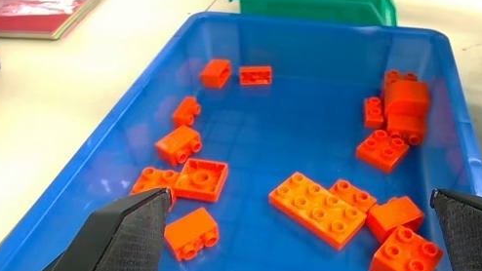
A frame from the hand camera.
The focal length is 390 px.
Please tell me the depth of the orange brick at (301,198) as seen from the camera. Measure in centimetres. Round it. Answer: 26 cm
